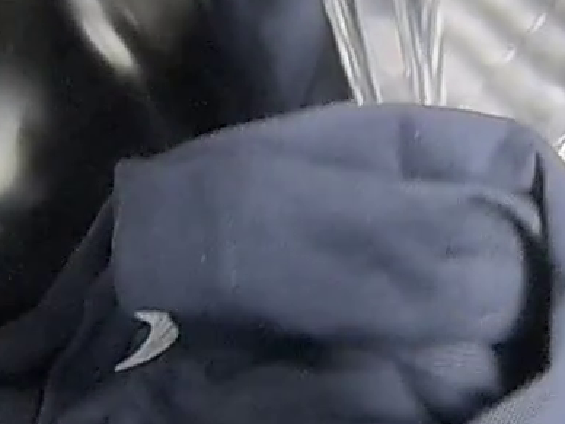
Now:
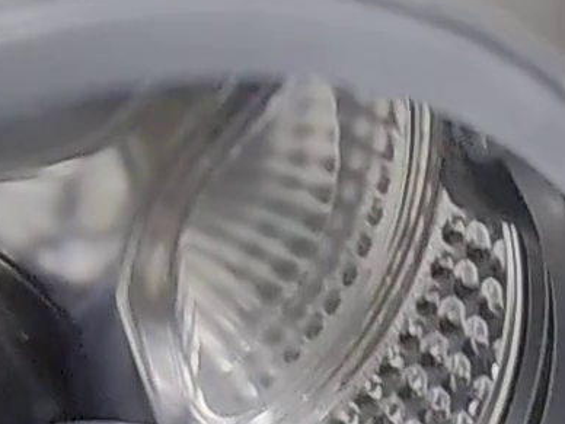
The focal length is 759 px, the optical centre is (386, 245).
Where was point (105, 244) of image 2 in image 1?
out of view
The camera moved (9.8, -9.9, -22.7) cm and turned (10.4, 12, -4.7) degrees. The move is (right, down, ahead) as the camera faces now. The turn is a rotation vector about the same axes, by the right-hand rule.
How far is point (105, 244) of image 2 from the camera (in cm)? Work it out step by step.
Same point in image 1: out of view, so can't triangulate
Estimated depth ≈ 42.9 cm
